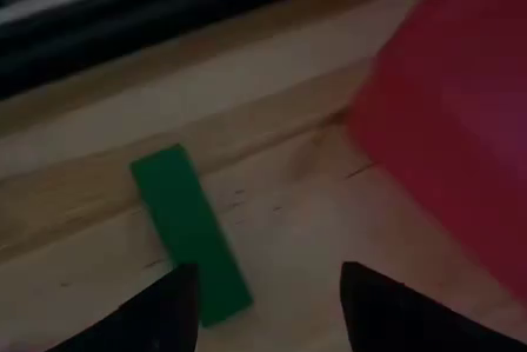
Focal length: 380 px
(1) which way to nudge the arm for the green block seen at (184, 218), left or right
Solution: left
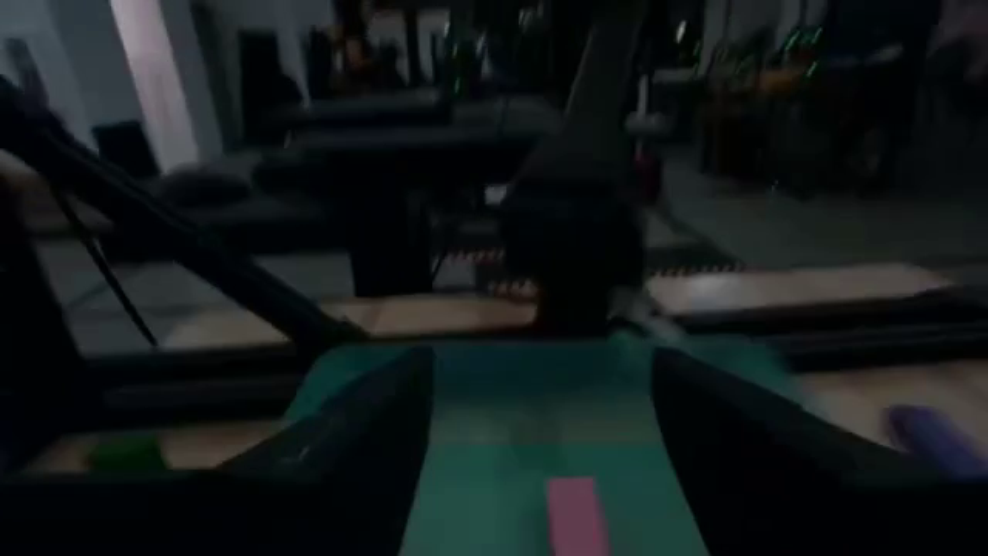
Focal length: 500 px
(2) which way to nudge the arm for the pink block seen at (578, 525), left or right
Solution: right
